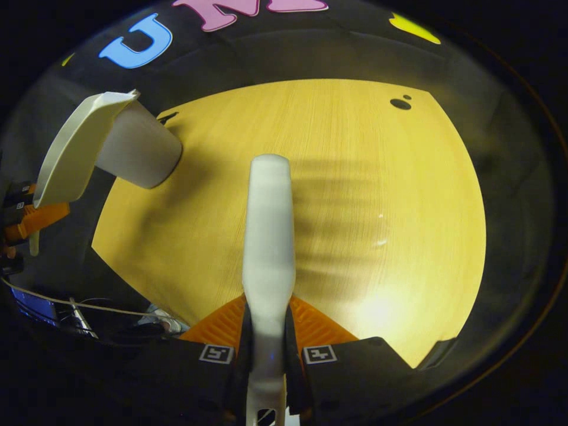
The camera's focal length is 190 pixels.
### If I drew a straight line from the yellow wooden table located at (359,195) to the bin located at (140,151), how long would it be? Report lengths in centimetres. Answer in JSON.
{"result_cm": 46.5}

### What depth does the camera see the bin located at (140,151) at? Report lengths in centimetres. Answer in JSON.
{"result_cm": 31.7}

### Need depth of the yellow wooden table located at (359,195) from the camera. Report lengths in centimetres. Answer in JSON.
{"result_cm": 29.1}

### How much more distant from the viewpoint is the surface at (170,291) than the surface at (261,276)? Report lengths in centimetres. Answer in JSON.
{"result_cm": 19.6}

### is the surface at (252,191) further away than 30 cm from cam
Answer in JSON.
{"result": false}

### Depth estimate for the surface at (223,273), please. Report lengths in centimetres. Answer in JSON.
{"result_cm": 29.9}

